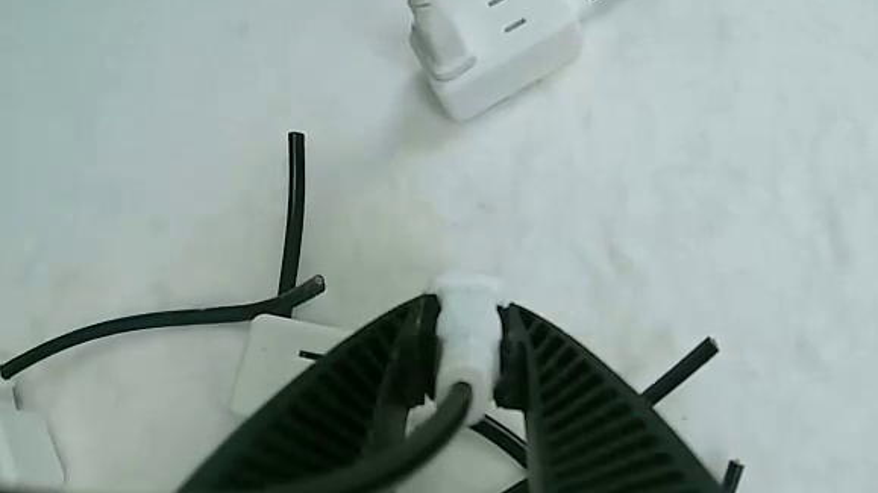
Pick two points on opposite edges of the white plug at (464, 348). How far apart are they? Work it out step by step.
Real size ≈ 1.1 cm
Opposite edges: (439, 348), (500, 349)
Size in pixels = √((500 - 439)² + (349 - 348)²) = 61 px
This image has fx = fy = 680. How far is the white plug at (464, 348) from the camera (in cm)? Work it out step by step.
Distance from the camera = focal length · real size / size in pixels = 680 · 1.1 / 61 = 12.3 cm
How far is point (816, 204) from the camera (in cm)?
18.2
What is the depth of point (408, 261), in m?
0.209
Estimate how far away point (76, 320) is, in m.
0.236
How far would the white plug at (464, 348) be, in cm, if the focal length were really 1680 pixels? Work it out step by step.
Distance from the camera = focal length · real size / size in pixels = 1680 · 1.1 / 61 = 30.3 cm
